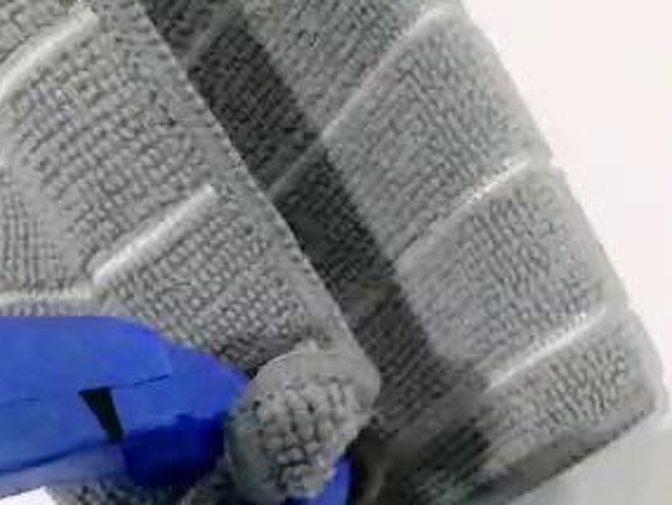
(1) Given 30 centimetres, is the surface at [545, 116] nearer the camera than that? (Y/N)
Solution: Y
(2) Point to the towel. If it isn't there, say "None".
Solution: [232, 95]
